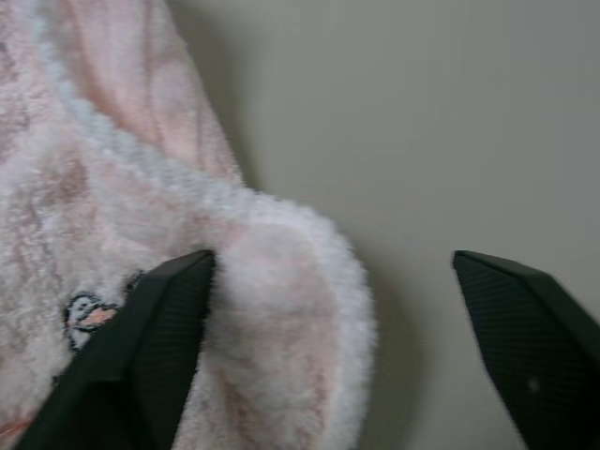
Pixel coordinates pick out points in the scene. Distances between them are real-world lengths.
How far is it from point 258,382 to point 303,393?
11 millimetres

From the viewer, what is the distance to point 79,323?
9.8cm

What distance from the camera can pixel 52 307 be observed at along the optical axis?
0.323 ft

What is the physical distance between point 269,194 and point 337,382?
0.058 m

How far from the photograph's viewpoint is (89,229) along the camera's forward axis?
0.329 ft

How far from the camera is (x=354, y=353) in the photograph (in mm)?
82

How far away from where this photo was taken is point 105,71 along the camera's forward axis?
0.321ft

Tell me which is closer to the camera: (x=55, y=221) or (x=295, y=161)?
(x=55, y=221)

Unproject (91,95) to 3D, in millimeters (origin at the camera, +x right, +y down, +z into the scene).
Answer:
(-54, -34, 96)

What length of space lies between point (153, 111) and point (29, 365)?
0.075 metres

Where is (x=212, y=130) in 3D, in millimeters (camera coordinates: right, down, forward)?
(-22, -25, 99)

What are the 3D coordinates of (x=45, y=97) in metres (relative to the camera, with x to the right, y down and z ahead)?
(-0.070, -0.036, 0.103)

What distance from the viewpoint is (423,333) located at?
100mm

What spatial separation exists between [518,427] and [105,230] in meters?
0.107

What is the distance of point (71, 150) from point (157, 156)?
27mm

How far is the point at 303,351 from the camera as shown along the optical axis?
0.089m

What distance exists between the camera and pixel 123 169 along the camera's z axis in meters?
0.093

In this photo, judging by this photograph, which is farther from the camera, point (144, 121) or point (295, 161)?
point (295, 161)

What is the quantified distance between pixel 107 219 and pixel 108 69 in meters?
0.040

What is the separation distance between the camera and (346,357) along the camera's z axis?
0.083m
